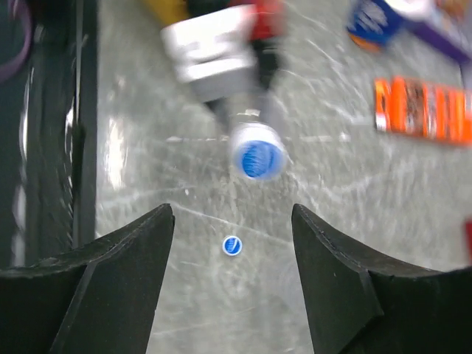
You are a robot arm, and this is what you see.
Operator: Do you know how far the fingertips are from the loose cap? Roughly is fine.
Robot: Around 0.31m.
